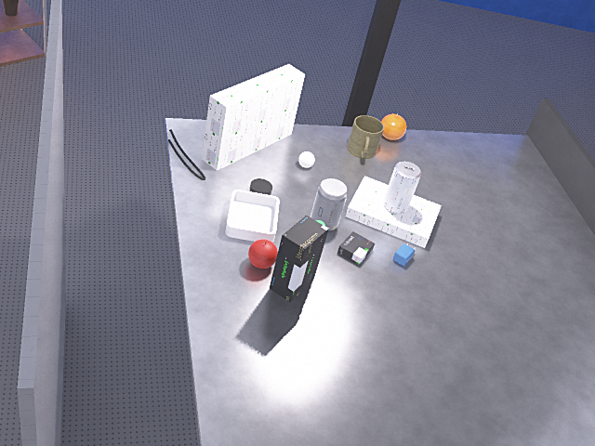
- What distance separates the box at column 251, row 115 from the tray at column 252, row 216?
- The distance from the box at column 251, row 115 to the tray at column 252, row 216 is 0.27 meters.
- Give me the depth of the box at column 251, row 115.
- The camera sees the box at column 251, row 115 at a depth of 1.94 meters.
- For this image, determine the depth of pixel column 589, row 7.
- Pixel column 589, row 7 is at a depth of 4.89 meters.
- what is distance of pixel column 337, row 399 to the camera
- From where the picture was taken, pixel column 337, row 399 is about 1.51 meters away.
